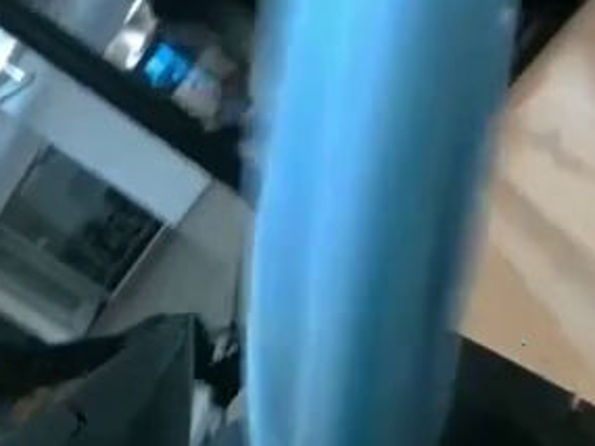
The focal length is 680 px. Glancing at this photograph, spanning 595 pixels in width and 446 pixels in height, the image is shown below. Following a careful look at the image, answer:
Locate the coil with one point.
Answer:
(358, 369)

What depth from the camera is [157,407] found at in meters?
0.07

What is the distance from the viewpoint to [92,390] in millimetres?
72

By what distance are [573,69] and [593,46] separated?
26 mm

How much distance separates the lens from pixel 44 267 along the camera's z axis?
4865 millimetres

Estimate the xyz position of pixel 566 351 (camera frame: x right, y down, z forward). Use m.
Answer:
(0.171, 0.082, 0.452)

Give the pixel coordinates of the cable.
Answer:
(368, 201)

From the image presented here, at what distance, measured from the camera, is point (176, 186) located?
5.07 m

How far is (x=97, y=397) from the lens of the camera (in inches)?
2.84

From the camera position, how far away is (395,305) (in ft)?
0.21

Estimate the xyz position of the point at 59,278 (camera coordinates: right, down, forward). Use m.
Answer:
(-1.796, 0.416, 4.894)

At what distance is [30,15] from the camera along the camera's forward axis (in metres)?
0.68

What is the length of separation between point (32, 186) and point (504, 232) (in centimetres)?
473.8

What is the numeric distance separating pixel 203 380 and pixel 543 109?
0.52m

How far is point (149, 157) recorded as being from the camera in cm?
500.3
